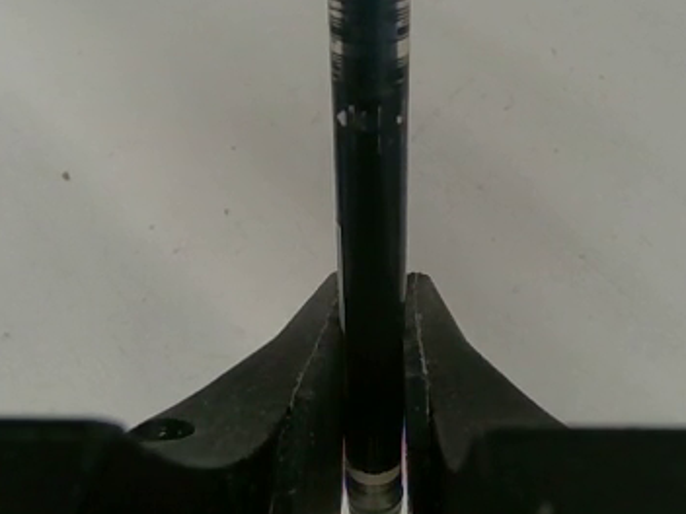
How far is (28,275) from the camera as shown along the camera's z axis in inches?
17.31

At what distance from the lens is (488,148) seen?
1.480ft

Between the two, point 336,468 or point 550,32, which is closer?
point 336,468

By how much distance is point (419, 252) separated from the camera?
41.9cm

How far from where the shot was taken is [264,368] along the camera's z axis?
9.9 cm

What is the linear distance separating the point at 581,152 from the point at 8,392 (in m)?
0.338

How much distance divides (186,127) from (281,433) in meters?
0.428

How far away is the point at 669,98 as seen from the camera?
45.6cm

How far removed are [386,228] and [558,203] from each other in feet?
1.142

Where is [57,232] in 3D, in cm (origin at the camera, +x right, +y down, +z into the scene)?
(-16.3, -1.5, 45.3)

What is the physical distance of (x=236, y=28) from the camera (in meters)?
0.528

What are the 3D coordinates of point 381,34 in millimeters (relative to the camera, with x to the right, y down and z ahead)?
(4, -26, 87)

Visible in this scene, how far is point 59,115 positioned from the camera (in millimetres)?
502

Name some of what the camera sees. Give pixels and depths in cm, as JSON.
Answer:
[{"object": "thin dark pen", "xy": [375, 119], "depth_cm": 9.2}]

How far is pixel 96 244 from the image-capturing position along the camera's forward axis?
44.6 centimetres

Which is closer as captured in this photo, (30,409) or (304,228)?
(30,409)

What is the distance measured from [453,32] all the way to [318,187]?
15.3 cm

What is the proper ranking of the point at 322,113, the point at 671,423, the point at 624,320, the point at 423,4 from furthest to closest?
the point at 423,4
the point at 322,113
the point at 624,320
the point at 671,423
